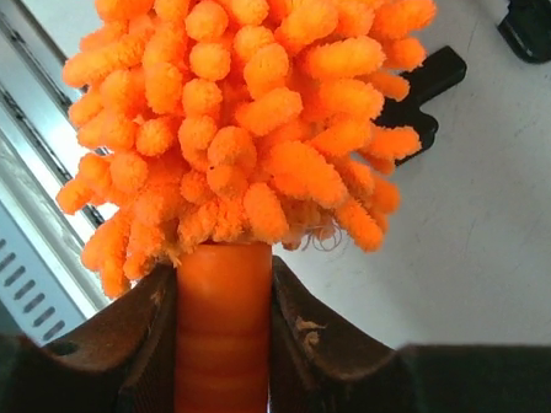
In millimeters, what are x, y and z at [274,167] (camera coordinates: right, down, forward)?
(0, -9, 112)

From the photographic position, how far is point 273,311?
11.0 cm

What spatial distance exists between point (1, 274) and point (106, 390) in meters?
0.298

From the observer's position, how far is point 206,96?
0.104 metres

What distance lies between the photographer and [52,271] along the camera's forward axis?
0.298 meters

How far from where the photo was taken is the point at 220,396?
0.111 meters

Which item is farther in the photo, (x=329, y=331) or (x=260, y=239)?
(x=260, y=239)

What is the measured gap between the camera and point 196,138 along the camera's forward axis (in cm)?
10.4

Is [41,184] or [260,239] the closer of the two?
[260,239]

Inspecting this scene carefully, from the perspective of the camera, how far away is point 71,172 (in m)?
0.299

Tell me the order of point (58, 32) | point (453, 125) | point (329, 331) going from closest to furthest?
1. point (329, 331)
2. point (453, 125)
3. point (58, 32)

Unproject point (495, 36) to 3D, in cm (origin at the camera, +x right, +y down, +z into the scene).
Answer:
(12.1, -9.5, 28.1)

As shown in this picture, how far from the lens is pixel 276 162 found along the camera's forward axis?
0.111 meters

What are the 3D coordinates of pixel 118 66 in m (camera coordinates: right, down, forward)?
(-0.037, -0.033, 0.112)

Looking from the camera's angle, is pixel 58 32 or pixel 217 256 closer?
pixel 217 256

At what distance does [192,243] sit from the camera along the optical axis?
0.113 m

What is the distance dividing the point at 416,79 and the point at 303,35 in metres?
0.186

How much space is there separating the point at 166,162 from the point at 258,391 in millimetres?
58

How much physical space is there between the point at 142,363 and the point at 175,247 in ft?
0.157

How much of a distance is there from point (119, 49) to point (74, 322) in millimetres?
234

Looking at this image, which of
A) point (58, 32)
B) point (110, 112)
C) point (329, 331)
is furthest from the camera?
point (58, 32)

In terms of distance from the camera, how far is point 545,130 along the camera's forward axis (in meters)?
0.278
